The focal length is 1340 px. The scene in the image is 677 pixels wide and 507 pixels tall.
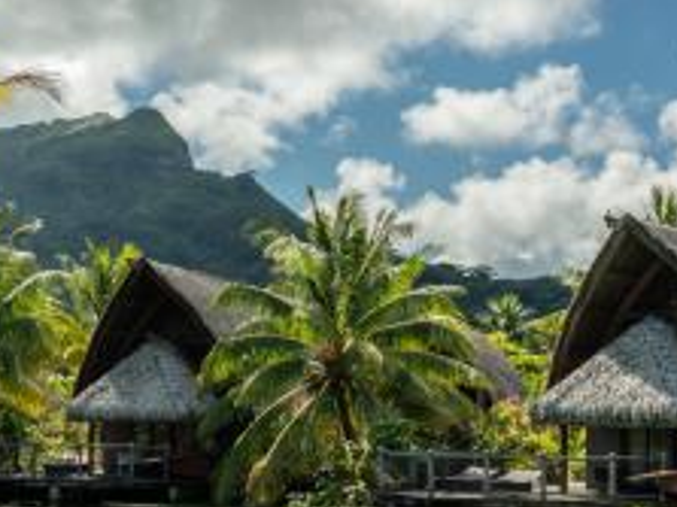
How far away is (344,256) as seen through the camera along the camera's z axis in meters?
23.1

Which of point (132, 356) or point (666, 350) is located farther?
point (132, 356)

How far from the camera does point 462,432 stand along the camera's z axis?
26.7 metres

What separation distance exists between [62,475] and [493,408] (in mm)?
8970

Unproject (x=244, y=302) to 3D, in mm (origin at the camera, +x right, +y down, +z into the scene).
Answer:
(-1696, 876, 23868)

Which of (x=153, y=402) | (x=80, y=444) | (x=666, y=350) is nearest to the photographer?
(x=666, y=350)

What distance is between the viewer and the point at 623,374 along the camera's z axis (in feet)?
68.9

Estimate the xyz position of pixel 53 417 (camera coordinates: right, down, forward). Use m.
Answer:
(-7.89, 4.53, 36.31)

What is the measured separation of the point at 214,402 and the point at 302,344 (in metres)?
4.01

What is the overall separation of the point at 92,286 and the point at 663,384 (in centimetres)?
2048

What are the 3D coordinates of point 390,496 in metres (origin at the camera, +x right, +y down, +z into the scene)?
(0.85, 4.06, 22.20)

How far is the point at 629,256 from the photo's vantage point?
74.6ft

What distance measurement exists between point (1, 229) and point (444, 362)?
11.8m

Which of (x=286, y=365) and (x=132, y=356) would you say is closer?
(x=286, y=365)

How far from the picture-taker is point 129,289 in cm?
2778

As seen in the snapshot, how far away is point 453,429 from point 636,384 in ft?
21.4

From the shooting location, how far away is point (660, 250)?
2148cm

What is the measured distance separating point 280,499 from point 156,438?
419 centimetres

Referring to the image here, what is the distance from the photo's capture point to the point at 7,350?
27378 mm

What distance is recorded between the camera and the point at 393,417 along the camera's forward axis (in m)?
23.2

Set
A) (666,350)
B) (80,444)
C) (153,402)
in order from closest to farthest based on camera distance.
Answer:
(666,350) < (153,402) < (80,444)

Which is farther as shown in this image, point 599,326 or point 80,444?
point 80,444

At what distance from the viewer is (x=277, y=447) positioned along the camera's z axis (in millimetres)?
22125
